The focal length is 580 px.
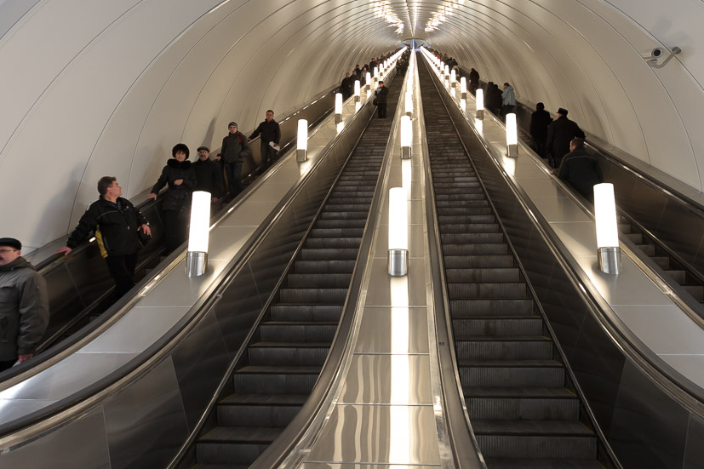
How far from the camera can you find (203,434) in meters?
4.66

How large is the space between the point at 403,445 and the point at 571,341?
97.4 inches

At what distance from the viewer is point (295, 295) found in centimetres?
727

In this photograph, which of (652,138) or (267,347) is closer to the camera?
(267,347)

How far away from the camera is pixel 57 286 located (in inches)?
264

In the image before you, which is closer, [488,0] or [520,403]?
[520,403]

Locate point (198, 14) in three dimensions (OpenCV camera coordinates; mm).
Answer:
(-2588, -3739, 10067)

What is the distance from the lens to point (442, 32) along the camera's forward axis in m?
34.4

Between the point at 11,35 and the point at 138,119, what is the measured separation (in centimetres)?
408

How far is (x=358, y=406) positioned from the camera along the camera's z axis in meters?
3.74

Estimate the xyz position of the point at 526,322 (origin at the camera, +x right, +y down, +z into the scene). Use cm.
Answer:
(184, 92, 604)

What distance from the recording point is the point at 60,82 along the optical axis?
7761 millimetres

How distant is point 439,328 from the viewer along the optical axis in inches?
186

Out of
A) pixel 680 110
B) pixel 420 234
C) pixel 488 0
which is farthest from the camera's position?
pixel 488 0

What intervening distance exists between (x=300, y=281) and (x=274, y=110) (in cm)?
1282

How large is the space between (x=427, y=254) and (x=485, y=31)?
18.0m

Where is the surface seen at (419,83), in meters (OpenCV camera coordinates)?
(3.77, -8.38, 32.12)

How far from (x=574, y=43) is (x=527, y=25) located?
9.17ft

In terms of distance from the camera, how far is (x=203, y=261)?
6323 millimetres

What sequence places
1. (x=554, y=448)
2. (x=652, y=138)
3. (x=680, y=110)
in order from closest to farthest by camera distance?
(x=554, y=448)
(x=680, y=110)
(x=652, y=138)

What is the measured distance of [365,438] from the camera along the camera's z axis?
3.31 m

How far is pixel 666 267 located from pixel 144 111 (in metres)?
8.85

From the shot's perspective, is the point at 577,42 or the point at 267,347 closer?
the point at 267,347
